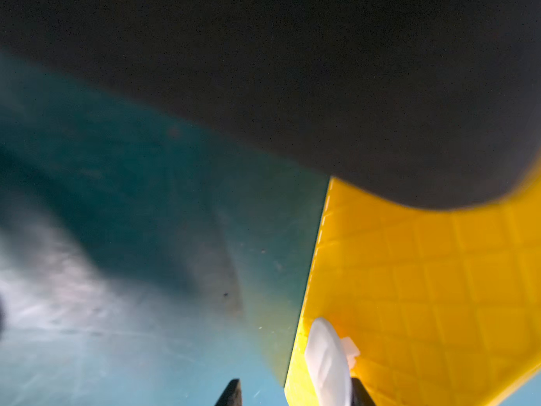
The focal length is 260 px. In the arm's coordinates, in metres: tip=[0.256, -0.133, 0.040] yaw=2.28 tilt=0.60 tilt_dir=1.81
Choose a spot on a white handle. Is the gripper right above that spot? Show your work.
White handle: at (327, 377)
Where the gripper would land: (259, 312)
Error right in the picture: about 0.010 m
Error up in the picture: about -0.001 m
Picture right, in the arm's axes = (cos(yaw), sin(yaw)) = (cos(2.28), sin(2.28)) = (-0.651, 0.759)
Picture up, in the arm's axes = (-sin(yaw), cos(yaw)) = (-0.759, -0.651)
Move = error right * picture right + error up * picture up = 0.010 * (-0.651, 0.759) + (-0.001) * (-0.759, -0.651) = (-0.006, 0.008) m
New position = tip + move = (0.256, -0.133) + (-0.006, 0.008) = (0.250, -0.125) m
Length of the move = sqrt((-0.006)^2 + 0.008^2) = 0.010 m
Lined up (within 0.02 m)? 0.010 < 0.02, so yes
